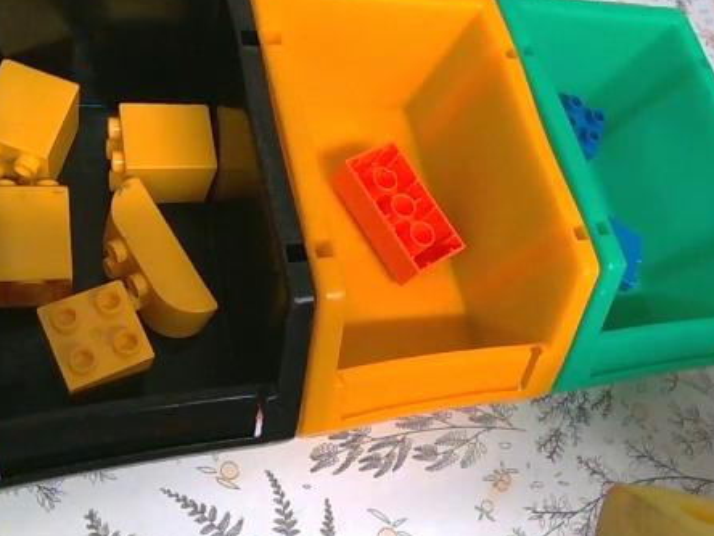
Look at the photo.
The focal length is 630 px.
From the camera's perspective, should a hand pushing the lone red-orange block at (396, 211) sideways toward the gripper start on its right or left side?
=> right
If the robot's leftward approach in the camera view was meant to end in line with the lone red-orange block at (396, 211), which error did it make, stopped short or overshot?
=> overshot
